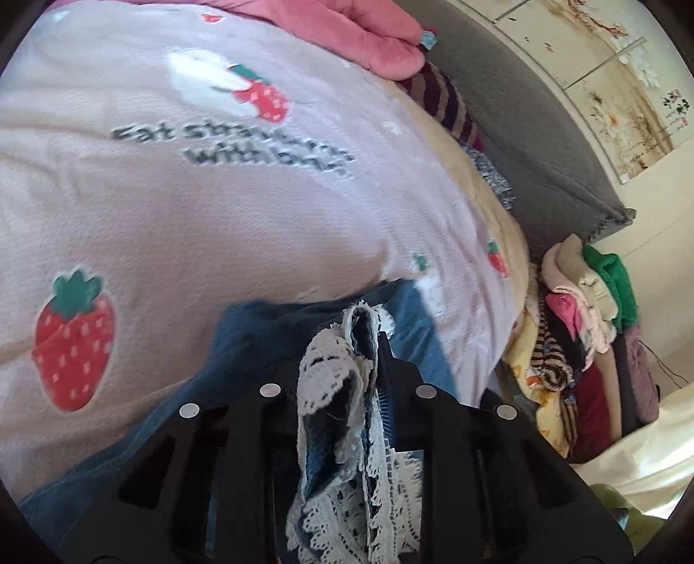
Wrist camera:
[INFO] the surface at x=237, y=412 distance from the surface at x=388, y=244: 8.7 in
[INFO] camera depth of the surface at x=237, y=412: 2.5 in
[INFO] the surface at x=388, y=244 distance from viewpoint: 10.3 in
[INFO] depth reading for the surface at x=291, y=252: 7.3 in
[INFO] sensor-to-surface at x=294, y=85 distance: 11.0 in
[INFO] camera depth of the surface at x=171, y=375: 4.2 in
[INFO] camera-to-surface at x=406, y=114 distance: 20.8 in
[INFO] distance from the surface at x=171, y=375 to the surface at x=392, y=416: 4.3 in
